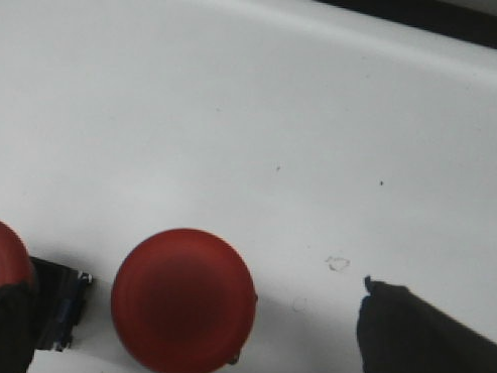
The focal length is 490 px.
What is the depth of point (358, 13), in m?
0.236
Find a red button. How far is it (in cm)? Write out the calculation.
Position in the image: (183, 301)
Opposite edges: (111, 302), (256, 302)
Size in the image = 256 - 111 = 145 px
Actual size: about 3.8 cm
Depth = focal length * actual size / size in the image = 490 * 3.8 / 145 = 12.8 cm
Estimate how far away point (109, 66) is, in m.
0.230
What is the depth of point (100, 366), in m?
0.195
